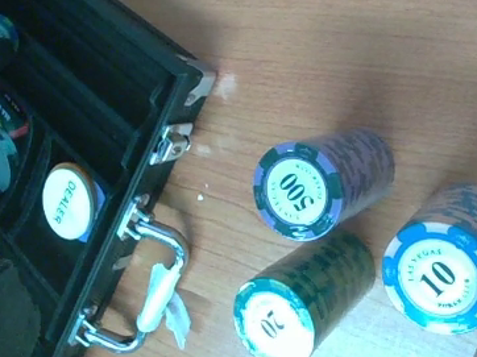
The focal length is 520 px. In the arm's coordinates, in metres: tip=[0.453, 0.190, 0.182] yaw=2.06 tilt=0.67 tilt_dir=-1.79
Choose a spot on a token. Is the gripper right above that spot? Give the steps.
Token: pixel (314, 183)
Going straight down, the gripper lands at: (460, 168)
Error right in the picture: about -0.041 m
Error up in the picture: about -0.001 m
Picture right, in the arm's axes = (cos(yaw), sin(yaw)) = (cos(2.06), sin(2.06)) = (-0.470, 0.883)
Picture up, in the arm's axes = (-sin(yaw), cos(yaw)) = (-0.883, -0.470)
Move = error right * picture right + error up * picture up = -0.041 * (-0.470, 0.883) + (-0.001) * (-0.883, -0.470) = (0.020, -0.036) m
New position = tip + move = (0.453, 0.190) + (0.020, -0.036) = (0.473, 0.154) m
Distance to move = sqrt(0.020^2 + (-0.036)^2) = 0.041 m
Lined up (within 0.02 m)? 0.041 >= 0.02, so no
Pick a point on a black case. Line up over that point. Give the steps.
Black case: pixel (110, 91)
Going straight down, the gripper lands at: (460, 168)
Error right in the picture: about -0.217 m
Error up in the picture: about 0.033 m
Picture right, in the arm's axes = (cos(yaw), sin(yaw)) = (cos(2.06), sin(2.06)) = (-0.470, 0.883)
Picture up, in the arm's axes = (-sin(yaw), cos(yaw)) = (-0.883, -0.470)
Move = error right * picture right + error up * picture up = -0.217 * (-0.470, 0.883) + 0.033 * (-0.883, -0.470) = (0.073, -0.207) m
New position = tip + move = (0.453, 0.190) + (0.073, -0.207) = (0.526, -0.017) m
Distance to move = sqrt(0.073^2 + (-0.207)^2) = 0.219 m
Lined up already (within 0.02 m)? 0.219 >= 0.02, so no
